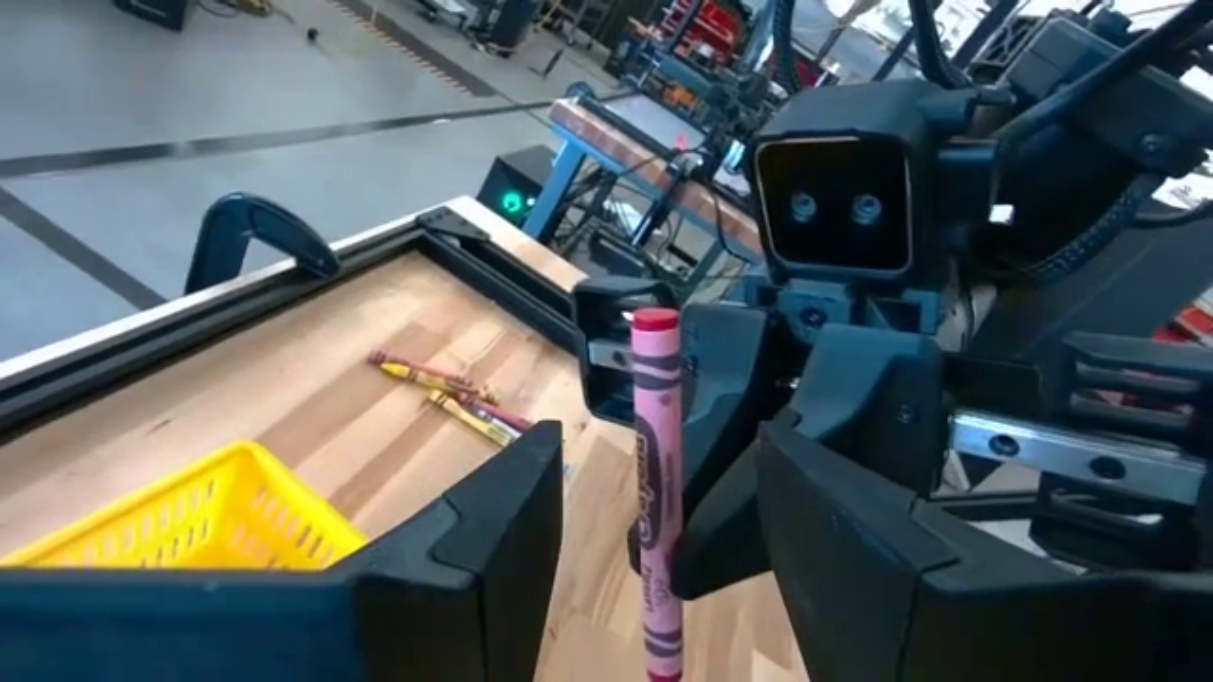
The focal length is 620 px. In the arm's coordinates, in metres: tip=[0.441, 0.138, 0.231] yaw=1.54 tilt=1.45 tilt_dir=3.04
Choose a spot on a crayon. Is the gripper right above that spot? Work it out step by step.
Crayon: at (654, 321)
Going straight down, the gripper lands at: (660, 461)
Gap right in the image ≈ -0.012 m
Gap up in the image ≈ 0.009 m
Image right, in the arm's axes = (cos(yaw), sin(yaw)) = (cos(1.54), sin(1.54)) = (0.031, 1.000)
Image up, in the arm's axes = (-sin(yaw), cos(yaw)) = (-1.000, 0.031)
Move = gap right · image right + gap up · image up = -0.012 · (0.031, 1.000) + 0.009 · (-1.000, 0.031) = (-0.009, -0.012) m
Target = tip + move = (0.441, 0.138) + (-0.009, -0.012) = (0.432, 0.126) m
Distance to move = √((-0.009)² + (-0.012)²) = 0.015 m
Lined up (within 0.02 m)? 0.015 < 0.02, so yes
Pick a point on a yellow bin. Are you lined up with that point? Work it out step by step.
Yellow bin: at (230, 514)
Going straight down, the gripper lands at: (660, 461)
Gap right in the image ≈ -0.100 m
Gap up in the image ≈ 0.123 m (measured in the arm's xy plane; from this camera angle, the point appears below the landing spot)
Image right, in the arm's axes = (cos(yaw), sin(yaw)) = (cos(1.54), sin(1.54)) = (0.031, 1.000)
Image up, in the arm's axes = (-sin(yaw), cos(yaw)) = (-1.000, 0.031)
Move = gap right · image right + gap up · image up = -0.100 · (0.031, 1.000) + 0.123 · (-1.000, 0.031) = (-0.126, -0.096) m
Target = tip + move = (0.441, 0.138) + (-0.126, -0.096) = (0.315, 0.042) m
Distance to move = √((-0.126)² + (-0.096)²) = 0.158 m
Lined up (within 0.02 m)? 0.158 ≥ 0.02, so no
